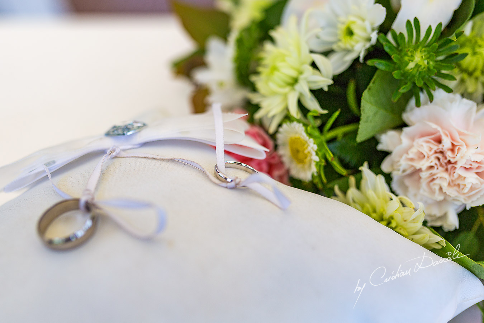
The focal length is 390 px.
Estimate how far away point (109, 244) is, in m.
0.12
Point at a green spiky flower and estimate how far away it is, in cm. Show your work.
Pixel: (418, 59)
Edges: (368, 60), (461, 59)
Span in pixels = sqrt((461 - 368)^2 + (60 - 59)^2) = 93 px
Real span: about 3.9 cm
Distance = focal length * real span / span in pixels = 390 * 3.9 / 93 = 16.4 cm
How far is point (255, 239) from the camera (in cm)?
12.7
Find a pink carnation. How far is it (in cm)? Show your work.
Pixel: (270, 159)
Edges: (246, 130), (286, 184)
Span in pixels = sqrt((286 - 246)^2 + (184 - 130)^2) = 67 px
Real span: about 3.5 cm
Distance = focal length * real span / span in pixels = 390 * 3.5 / 67 = 20.4 cm
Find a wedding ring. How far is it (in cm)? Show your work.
Pixel: (73, 236)
Edges: (37, 232), (98, 219)
Span in pixels = sqrt((98 - 37)^2 + (232 - 219)^2) = 62 px
Real span: about 2.0 cm
Distance = focal length * real span / span in pixels = 390 * 2.0 / 62 = 12.6 cm
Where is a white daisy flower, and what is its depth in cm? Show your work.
Pixel: (288, 75)
Edges: (274, 132), (303, 19)
Span in pixels = sqrt((303 - 274)^2 + (132 - 19)^2) = 117 px
Real span: about 5.8 cm
Distance = focal length * real span / span in pixels = 390 * 5.8 / 117 = 19.3 cm
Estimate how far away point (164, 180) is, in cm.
14.1
